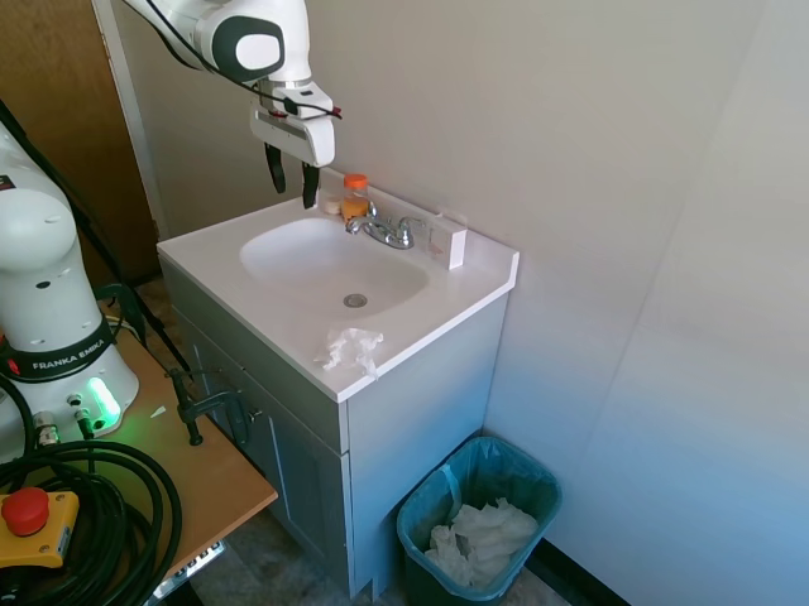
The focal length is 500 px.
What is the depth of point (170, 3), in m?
0.70
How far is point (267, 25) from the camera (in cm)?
69.3
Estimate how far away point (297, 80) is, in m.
0.78
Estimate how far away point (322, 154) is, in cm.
81.0
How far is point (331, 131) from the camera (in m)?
0.81
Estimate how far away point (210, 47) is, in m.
0.68
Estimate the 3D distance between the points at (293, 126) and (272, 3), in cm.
17.8
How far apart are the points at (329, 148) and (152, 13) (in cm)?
30.0
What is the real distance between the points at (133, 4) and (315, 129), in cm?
28.5
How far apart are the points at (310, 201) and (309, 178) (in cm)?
4.9
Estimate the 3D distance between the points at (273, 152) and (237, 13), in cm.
26.0
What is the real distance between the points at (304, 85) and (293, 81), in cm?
1.9
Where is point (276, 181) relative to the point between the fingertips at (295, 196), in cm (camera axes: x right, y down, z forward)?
-3.6, -2.9, 0.2
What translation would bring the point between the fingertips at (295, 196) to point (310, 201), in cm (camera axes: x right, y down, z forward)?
3.5, 1.6, -3.2
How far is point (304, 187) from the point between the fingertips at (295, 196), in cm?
6.0
